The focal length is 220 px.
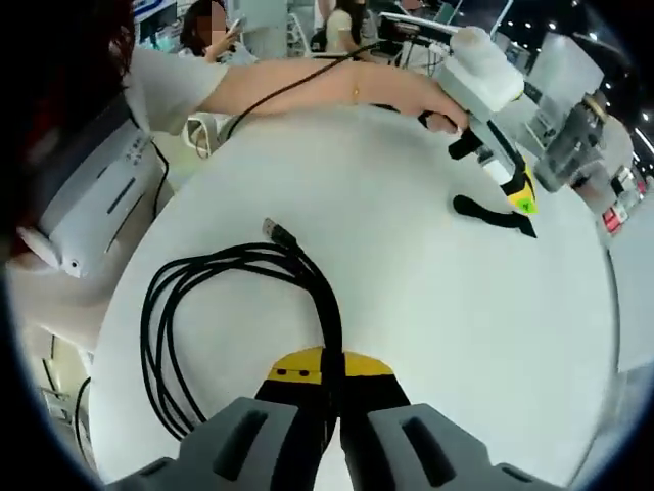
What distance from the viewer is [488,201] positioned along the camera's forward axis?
0.689 feet

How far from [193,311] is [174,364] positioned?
46mm

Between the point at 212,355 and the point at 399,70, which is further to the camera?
the point at 399,70

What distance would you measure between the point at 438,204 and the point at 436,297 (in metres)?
0.095

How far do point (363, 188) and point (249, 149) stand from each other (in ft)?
0.450

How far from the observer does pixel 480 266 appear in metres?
0.167

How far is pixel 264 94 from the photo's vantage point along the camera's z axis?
0.203 metres

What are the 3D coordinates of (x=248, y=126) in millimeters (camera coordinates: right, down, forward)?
(-121, -159, 239)

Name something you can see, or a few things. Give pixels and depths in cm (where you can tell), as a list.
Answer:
- black data cable [174,307]
- round white table [409,307]: 14.6 cm
- black Velcro strap [488,214]: 19.3 cm

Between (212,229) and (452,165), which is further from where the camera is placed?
(452,165)

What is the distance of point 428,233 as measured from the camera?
0.582 feet

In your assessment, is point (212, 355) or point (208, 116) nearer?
point (212, 355)

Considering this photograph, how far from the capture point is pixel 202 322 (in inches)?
4.96

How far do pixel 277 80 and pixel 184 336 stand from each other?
0.891ft

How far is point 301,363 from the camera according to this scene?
0.083 meters

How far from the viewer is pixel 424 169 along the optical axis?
22.0 cm

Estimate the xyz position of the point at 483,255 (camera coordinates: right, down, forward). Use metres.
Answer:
(0.137, 0.009, 0.173)

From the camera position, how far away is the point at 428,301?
5.86 inches
